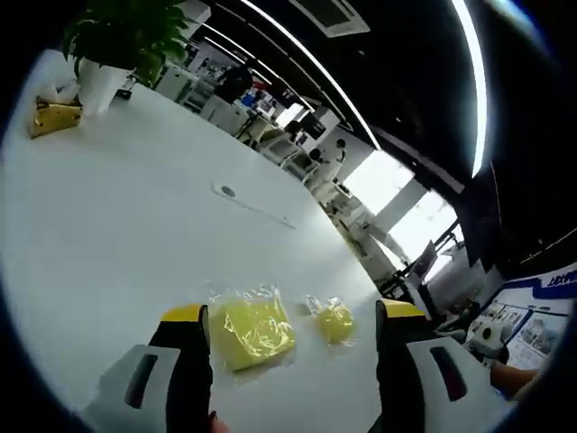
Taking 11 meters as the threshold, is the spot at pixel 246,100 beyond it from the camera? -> no
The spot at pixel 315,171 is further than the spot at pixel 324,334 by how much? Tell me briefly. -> by 3.37 meters
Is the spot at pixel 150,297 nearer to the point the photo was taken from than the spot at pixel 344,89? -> yes
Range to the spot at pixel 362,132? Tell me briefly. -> Roughly 5.71 meters from the viewpoint.
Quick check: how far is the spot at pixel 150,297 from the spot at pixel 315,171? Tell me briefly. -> It comes to 3.71 meters.
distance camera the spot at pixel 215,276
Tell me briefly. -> Maybe 0.25 meters.
